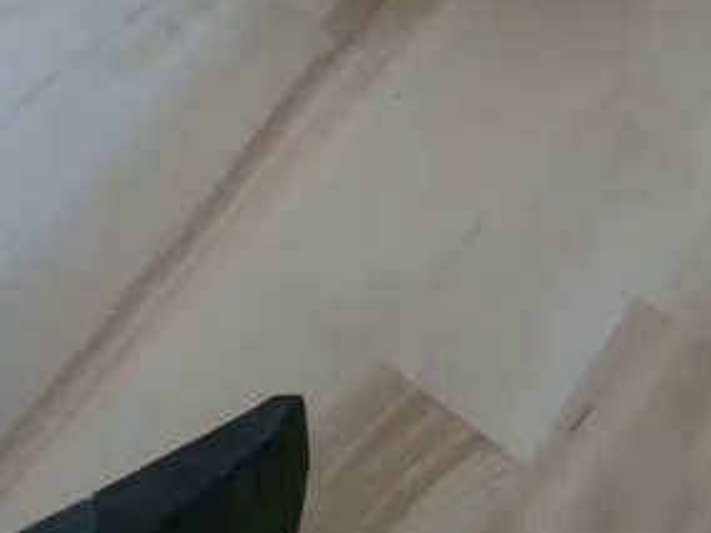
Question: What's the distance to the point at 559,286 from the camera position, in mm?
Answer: Maybe 194 mm.

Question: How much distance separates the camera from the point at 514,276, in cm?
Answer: That's 19.6 cm.

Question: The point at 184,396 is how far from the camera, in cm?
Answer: About 19.7 cm.

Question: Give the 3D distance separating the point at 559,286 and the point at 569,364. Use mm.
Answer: ~19 mm

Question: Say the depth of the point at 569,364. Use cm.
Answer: Roughly 18.8 cm from the viewpoint.

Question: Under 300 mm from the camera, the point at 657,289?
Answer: yes

